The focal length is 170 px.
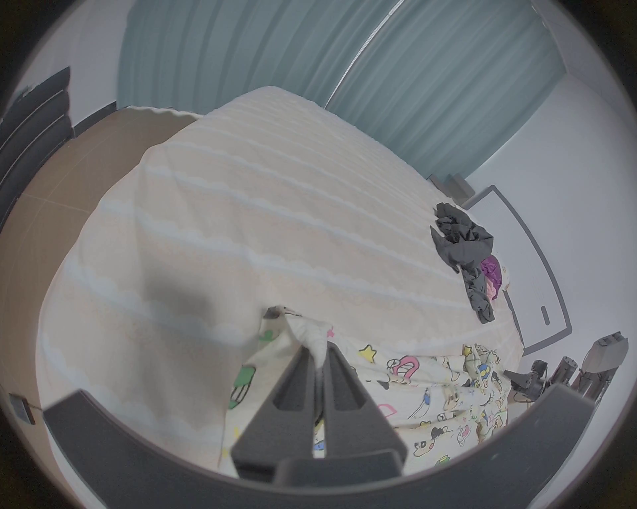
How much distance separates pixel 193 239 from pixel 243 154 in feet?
0.590

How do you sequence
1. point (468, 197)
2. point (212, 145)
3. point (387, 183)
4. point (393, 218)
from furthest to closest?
point (468, 197)
point (387, 183)
point (393, 218)
point (212, 145)

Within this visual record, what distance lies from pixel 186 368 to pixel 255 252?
118 mm

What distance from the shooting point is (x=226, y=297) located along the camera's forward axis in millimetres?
132

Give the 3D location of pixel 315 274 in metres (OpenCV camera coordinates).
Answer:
(-0.003, 0.022, 0.187)

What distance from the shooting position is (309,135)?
0.416 m

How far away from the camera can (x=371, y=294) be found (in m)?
0.212

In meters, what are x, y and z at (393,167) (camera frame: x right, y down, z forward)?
(0.354, -0.404, 0.706)

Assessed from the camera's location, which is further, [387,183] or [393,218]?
[387,183]

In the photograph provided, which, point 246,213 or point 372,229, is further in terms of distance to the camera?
point 372,229

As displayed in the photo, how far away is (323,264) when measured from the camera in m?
0.200

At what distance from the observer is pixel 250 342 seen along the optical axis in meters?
0.122

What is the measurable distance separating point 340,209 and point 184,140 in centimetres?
28.5

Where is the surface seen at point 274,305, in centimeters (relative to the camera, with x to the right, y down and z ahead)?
(-3.9, 4.6, 14.8)

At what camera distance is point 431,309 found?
264 mm

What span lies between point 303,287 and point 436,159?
189.6 cm

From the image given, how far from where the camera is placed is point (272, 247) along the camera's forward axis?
0.587 ft

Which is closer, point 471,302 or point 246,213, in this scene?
point 246,213

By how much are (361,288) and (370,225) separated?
136 mm

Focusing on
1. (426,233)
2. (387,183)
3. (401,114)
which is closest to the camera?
(426,233)

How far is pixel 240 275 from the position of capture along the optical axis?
5.79 inches

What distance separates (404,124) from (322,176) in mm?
1337

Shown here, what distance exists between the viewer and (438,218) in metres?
0.625
